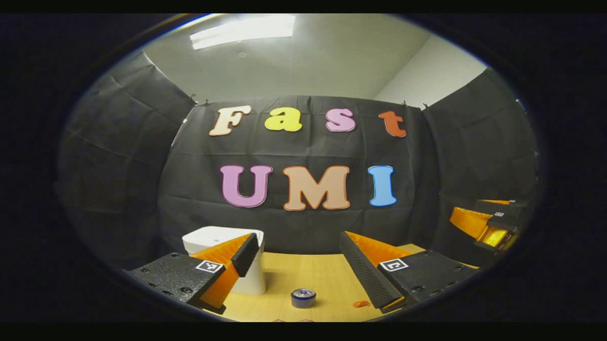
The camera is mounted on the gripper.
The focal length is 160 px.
farthest of the garbage bin located at (254, 280) and pixel (249, 203):
Pixel (249, 203)
pixel (412, 138) to the garbage bin located at (254, 280) straight line:
44 inches
pixel (385, 141) z-depth:
33 inches
pixel (191, 132) depth (from camera):
34 inches
camera-to-pixel (332, 248) distance:
30 inches
range pixel (385, 141) to pixel (249, 203):
34 inches
estimated depth of pixel (202, 157):
33 inches
